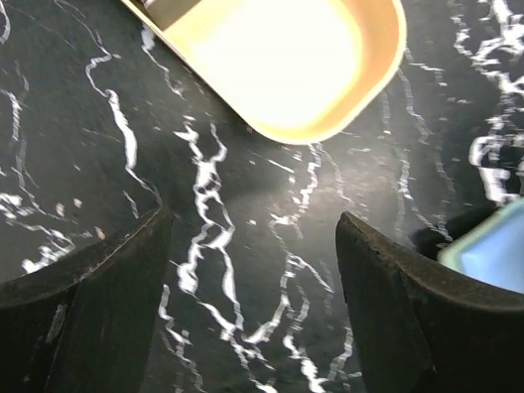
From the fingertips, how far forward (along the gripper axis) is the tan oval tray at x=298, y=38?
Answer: Around 130 mm.
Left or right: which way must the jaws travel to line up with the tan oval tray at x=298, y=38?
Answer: Right.
